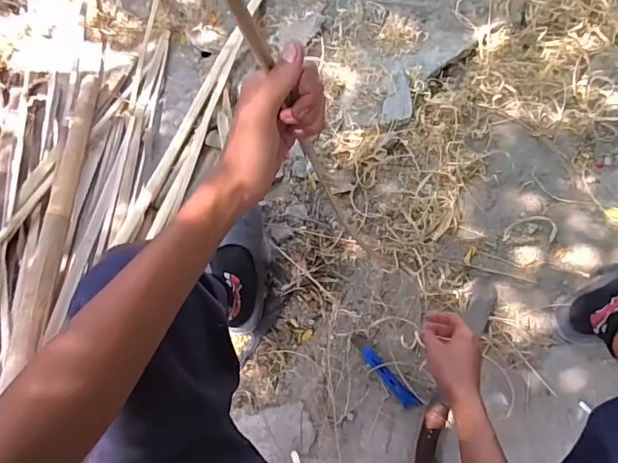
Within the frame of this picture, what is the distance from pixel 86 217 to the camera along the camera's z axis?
3.921ft

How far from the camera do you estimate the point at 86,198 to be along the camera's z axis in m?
1.20

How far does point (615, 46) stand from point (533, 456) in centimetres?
101.8

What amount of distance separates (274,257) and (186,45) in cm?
79.2

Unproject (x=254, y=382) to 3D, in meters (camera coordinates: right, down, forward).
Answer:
(-0.107, 0.301, 0.921)

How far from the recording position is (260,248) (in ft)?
3.08

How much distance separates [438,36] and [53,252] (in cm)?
106.1

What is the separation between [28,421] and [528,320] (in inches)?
34.06

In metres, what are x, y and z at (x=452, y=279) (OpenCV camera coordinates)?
(0.300, 0.101, 0.932)

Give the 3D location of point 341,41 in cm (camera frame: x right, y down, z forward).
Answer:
(8.8, -50.4, 120.4)

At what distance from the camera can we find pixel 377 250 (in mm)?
982

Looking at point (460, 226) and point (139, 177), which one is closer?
point (460, 226)

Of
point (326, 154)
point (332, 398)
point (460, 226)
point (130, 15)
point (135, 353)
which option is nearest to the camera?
point (135, 353)

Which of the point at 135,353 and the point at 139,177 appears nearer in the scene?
the point at 135,353

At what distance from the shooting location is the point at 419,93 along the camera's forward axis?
1083 mm

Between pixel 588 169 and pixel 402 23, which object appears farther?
pixel 402 23

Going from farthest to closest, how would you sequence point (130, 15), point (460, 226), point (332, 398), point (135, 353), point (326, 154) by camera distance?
1. point (130, 15)
2. point (326, 154)
3. point (460, 226)
4. point (332, 398)
5. point (135, 353)

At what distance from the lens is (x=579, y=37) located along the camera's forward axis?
1.13 metres

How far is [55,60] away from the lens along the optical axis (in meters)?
1.49

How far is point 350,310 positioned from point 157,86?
88.2 cm

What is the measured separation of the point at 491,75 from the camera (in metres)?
1.11

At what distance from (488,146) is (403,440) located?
697 mm

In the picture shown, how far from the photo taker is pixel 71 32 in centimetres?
151.4
